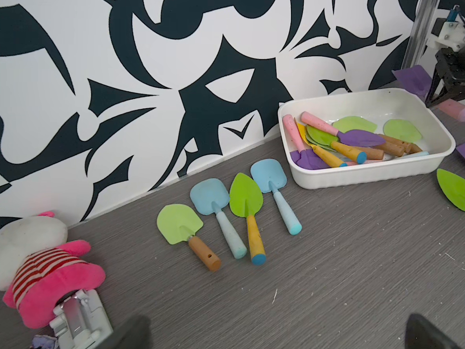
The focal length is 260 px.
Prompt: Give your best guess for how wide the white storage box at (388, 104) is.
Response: roughly 13.9 inches

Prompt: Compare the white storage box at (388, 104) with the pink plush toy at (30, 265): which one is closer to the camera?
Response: the pink plush toy

